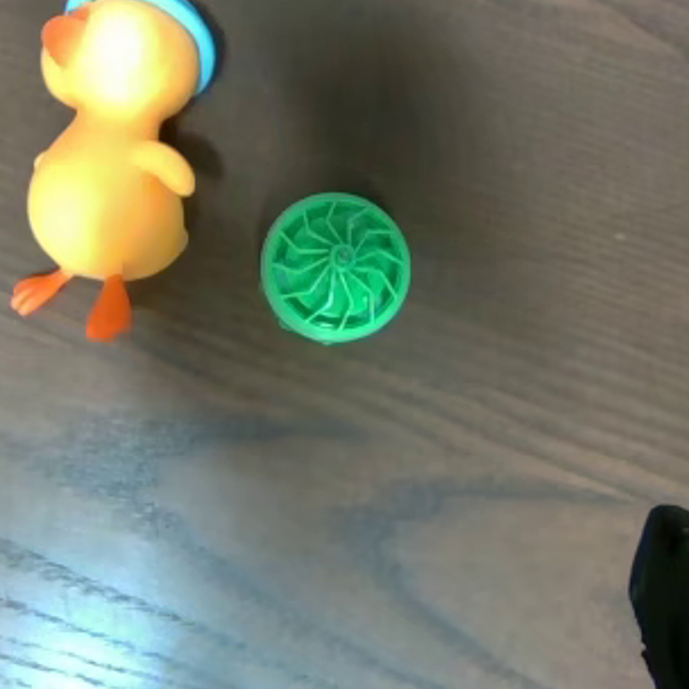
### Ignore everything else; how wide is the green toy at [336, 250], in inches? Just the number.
2.0

